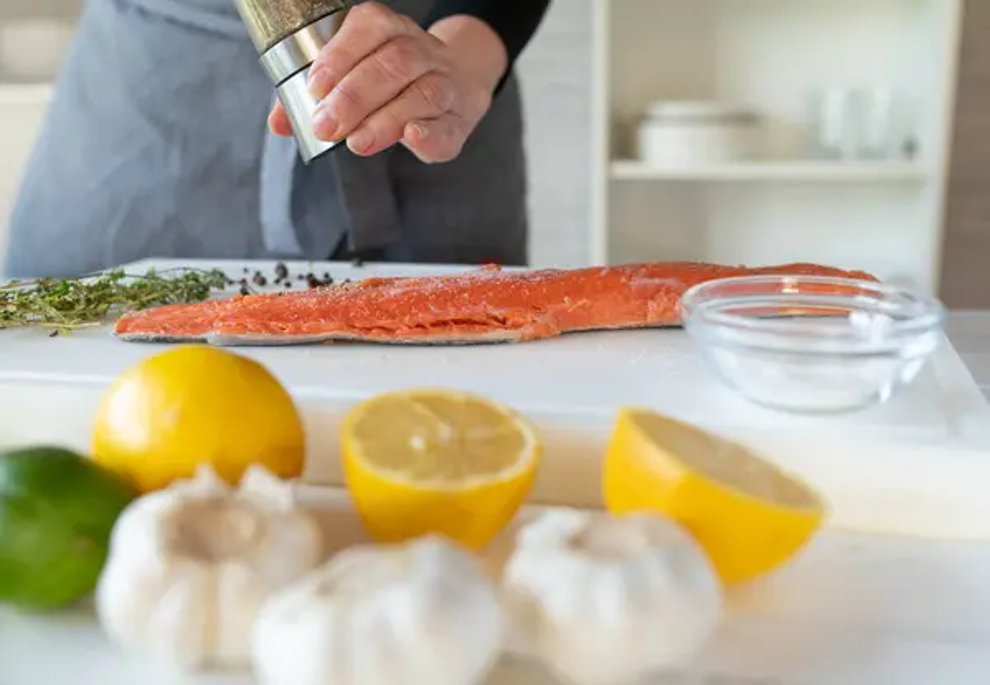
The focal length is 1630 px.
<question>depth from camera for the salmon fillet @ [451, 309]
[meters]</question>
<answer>Around 0.869 m.</answer>
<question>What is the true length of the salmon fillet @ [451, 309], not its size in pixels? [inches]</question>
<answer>Around 16.0 in.</answer>
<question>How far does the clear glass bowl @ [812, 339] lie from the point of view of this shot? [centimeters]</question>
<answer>Around 69.6 cm.</answer>
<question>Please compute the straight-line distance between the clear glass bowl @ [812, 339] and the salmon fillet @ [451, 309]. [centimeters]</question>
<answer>Around 23.5 cm.</answer>
